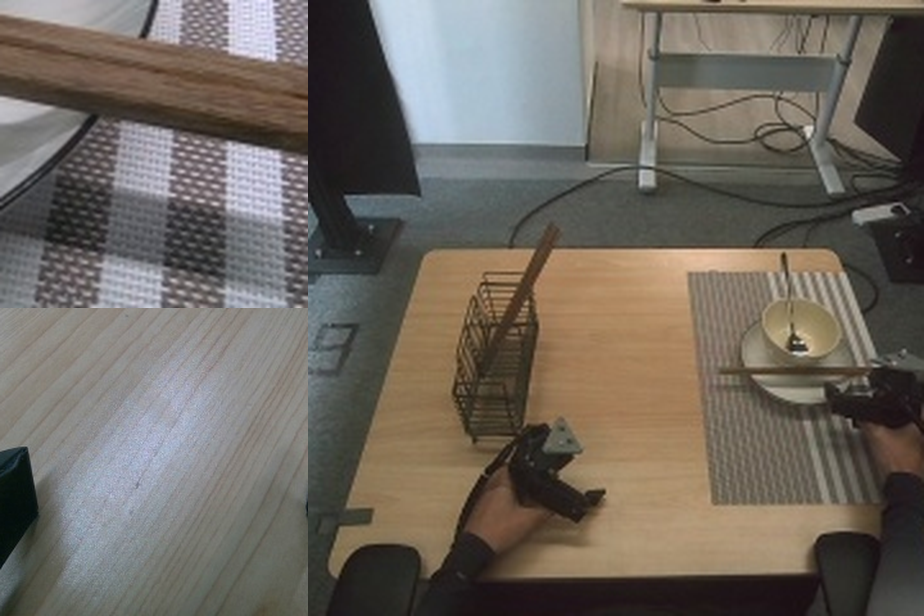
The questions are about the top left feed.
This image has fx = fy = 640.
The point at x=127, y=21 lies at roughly 11.8 cm from the camera.
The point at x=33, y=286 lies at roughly 11.5 cm from the camera.
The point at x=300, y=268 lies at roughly 12.9 cm from the camera.
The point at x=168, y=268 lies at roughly 12.3 cm from the camera.
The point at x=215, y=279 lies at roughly 12.4 cm from the camera.
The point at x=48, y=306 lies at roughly 11.4 cm from the camera.
